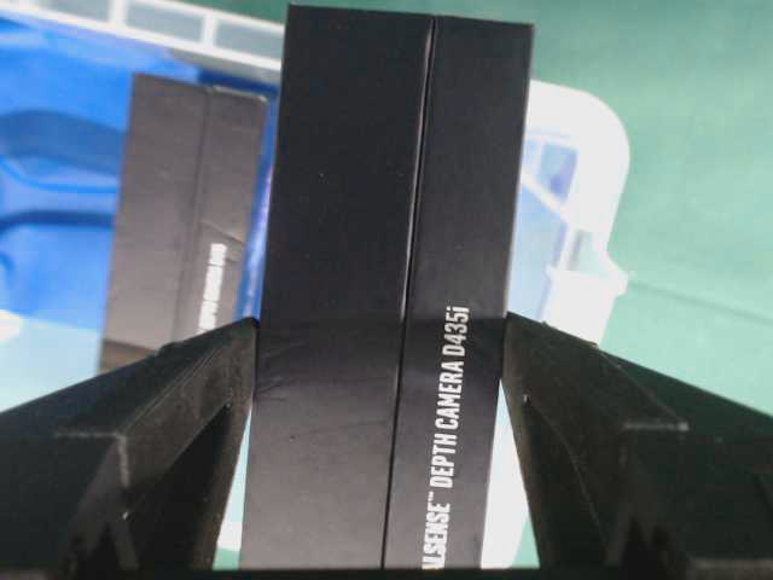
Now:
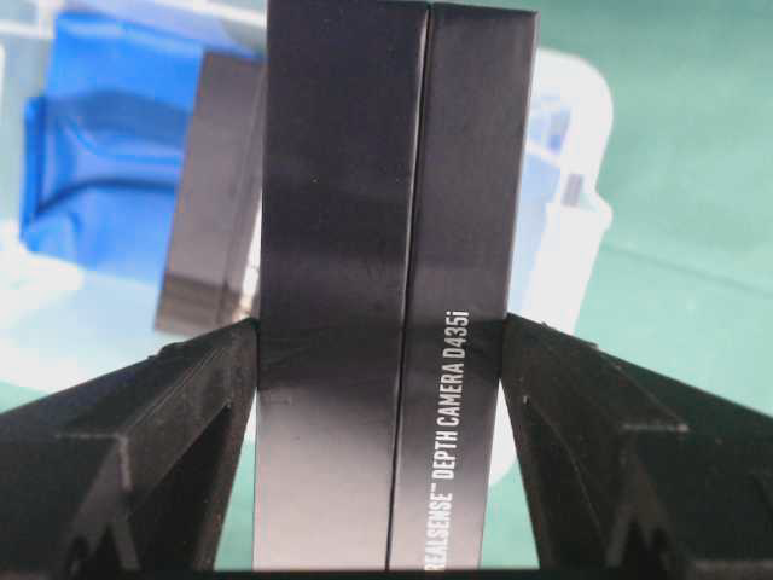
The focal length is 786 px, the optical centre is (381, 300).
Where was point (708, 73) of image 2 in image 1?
[725, 81]
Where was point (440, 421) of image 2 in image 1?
moved
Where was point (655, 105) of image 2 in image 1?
[664, 119]
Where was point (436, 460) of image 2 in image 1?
moved
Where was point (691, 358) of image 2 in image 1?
hidden
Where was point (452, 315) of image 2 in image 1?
moved
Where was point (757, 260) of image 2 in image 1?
out of view
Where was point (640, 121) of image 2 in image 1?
[648, 137]
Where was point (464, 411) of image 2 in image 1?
moved
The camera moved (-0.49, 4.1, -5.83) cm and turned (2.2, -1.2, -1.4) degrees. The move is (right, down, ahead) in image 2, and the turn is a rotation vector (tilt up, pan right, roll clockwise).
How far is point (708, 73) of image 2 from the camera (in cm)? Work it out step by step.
In image 1: (725, 81)
Lens distortion: small
Without the rotation = (725, 81) rotated by (-2.2, 1.2, 1.4) degrees = (746, 120)
Parallax in y = 120 − 73 = 47 px
Pixels from centre = 120 − 300 = -180 px
Depth = (focal length × move down − pixels from centre × move ahead) ÷ parallax = (786 × 4.1 − (-180) × (-5.83)) ÷ 47 = (3222.6 − 1049.4) ÷ 47 = 2173.2 ÷ 47 = 46.2 cm
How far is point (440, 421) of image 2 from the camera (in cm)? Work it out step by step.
In image 1: it moved, so can't triangulate
Depth by eye ≈ 14.8 cm
